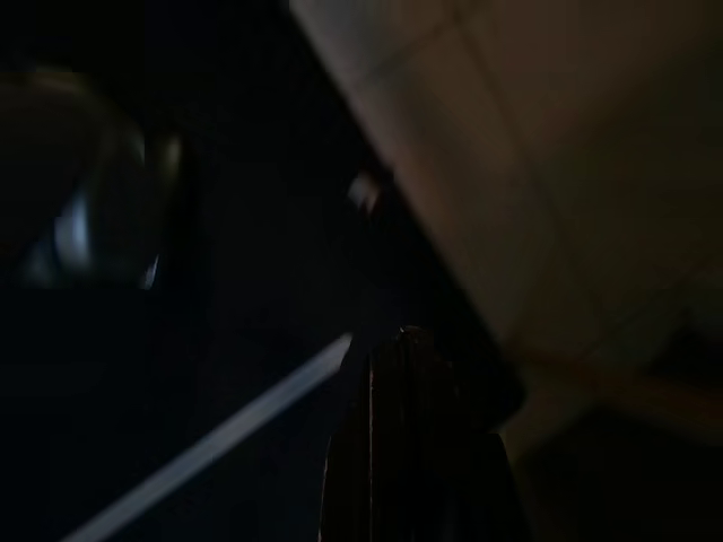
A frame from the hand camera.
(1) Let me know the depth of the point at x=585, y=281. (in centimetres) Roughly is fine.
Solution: Estimated at 78 cm.
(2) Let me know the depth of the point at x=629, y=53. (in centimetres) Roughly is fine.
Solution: Estimated at 79 cm.
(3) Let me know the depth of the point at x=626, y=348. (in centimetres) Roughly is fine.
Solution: Estimated at 82 cm.
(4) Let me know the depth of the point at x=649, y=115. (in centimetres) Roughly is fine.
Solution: Estimated at 80 cm.
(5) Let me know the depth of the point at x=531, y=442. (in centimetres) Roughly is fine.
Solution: Estimated at 81 cm.
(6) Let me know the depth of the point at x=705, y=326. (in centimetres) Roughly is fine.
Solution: Estimated at 86 cm.
